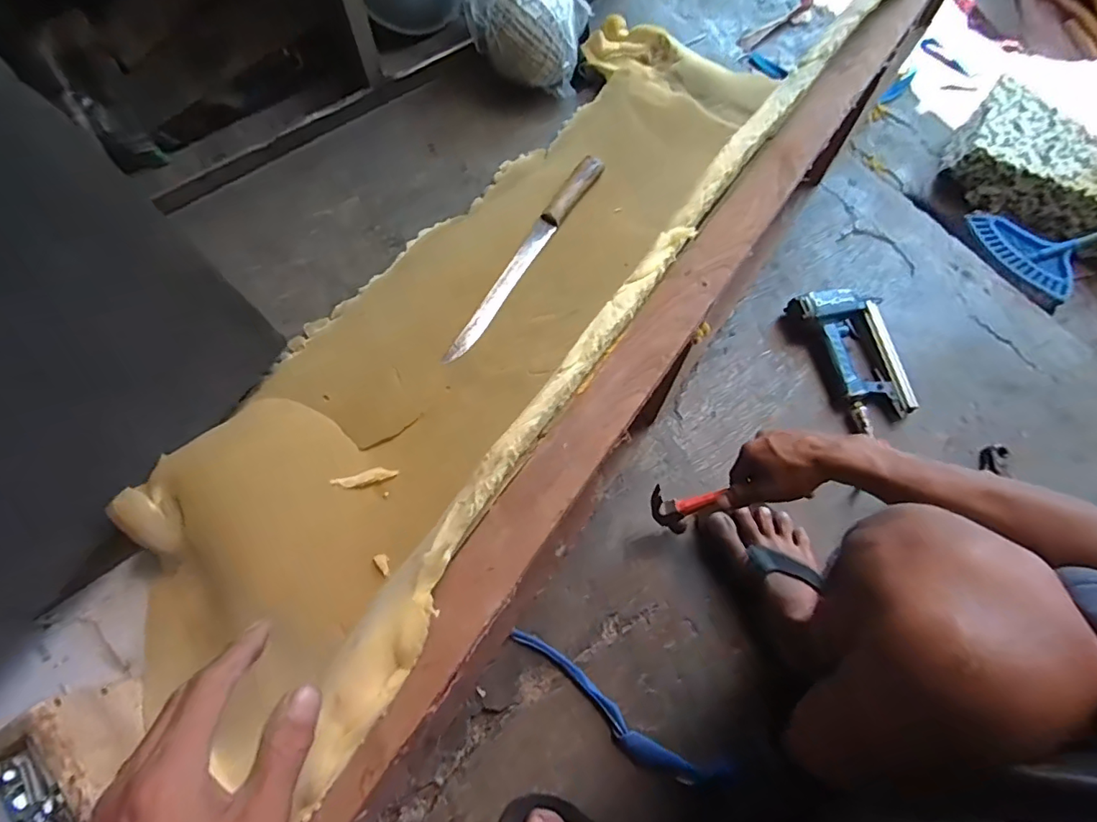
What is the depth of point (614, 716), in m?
0.606
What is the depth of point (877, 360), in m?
0.758
